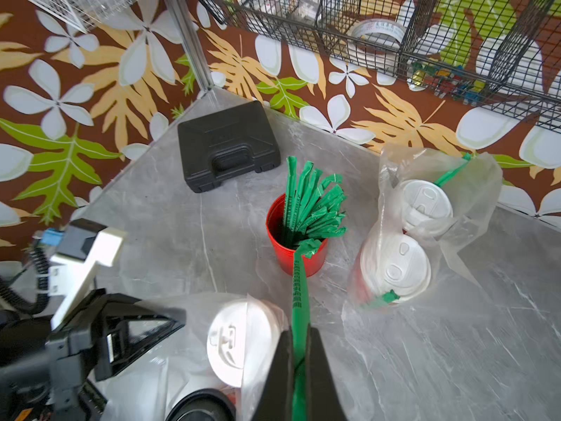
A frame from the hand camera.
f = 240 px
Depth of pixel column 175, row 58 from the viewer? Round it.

0.71 m

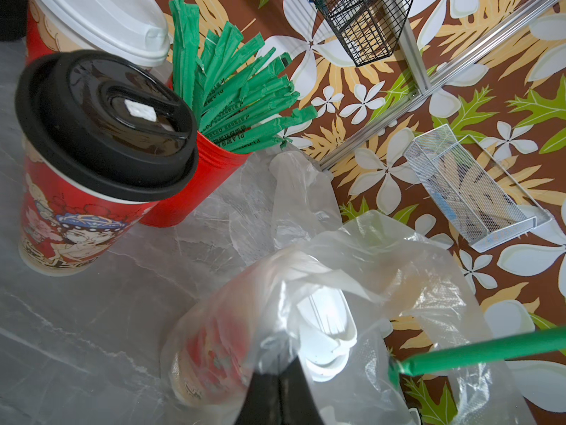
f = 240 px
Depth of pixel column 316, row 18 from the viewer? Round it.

0.51 m

